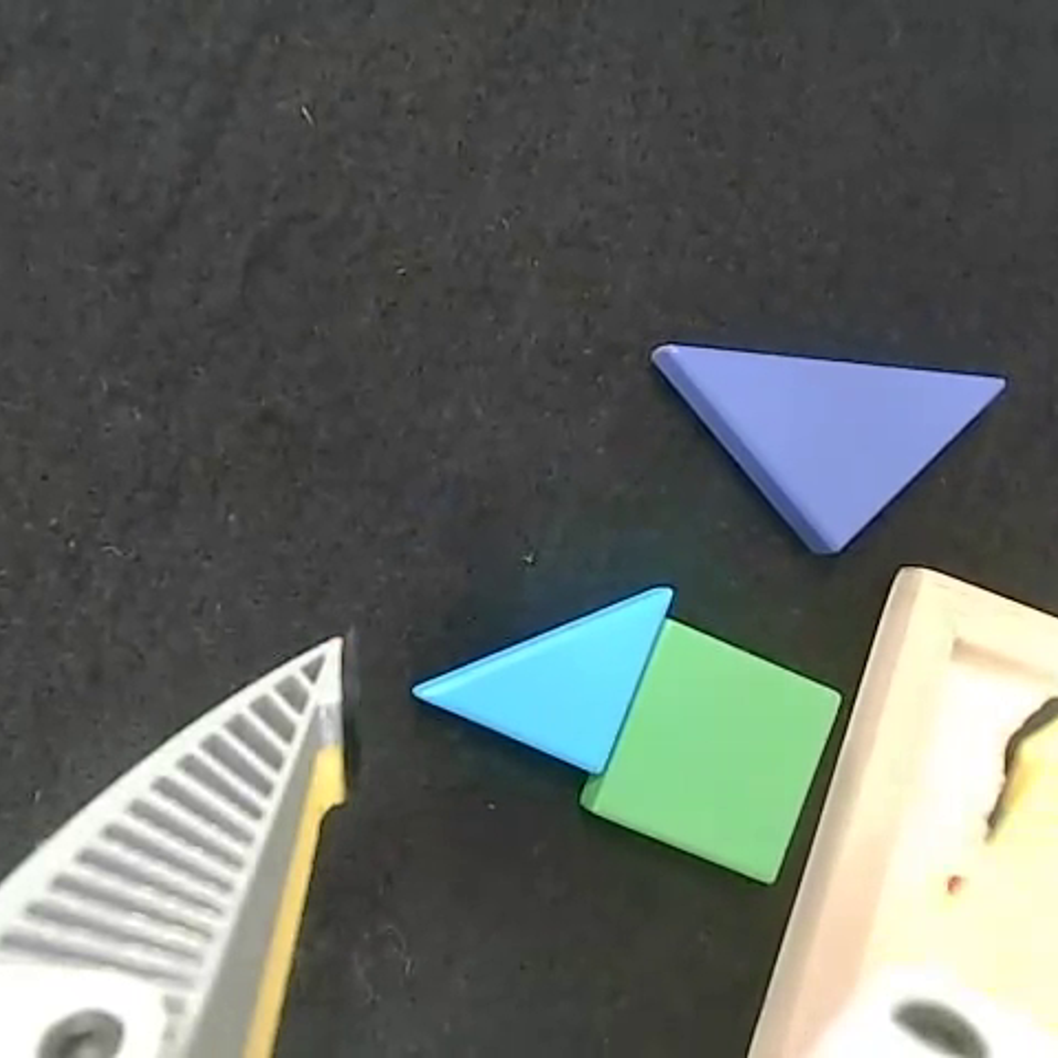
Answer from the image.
Assuming the blue triangle at pixel (832,439) stays put, should the green square at pixel (713,761) be carried down or up in the picture to reach it? -> Up.
Does the green square at pixel (713,761) have a width above 2.2 cm? Answer yes or no. -> Yes.
which way would the green square at pixel (713,761) have to go, left or right, to be in the middle of the frame horizontally? -> Left.
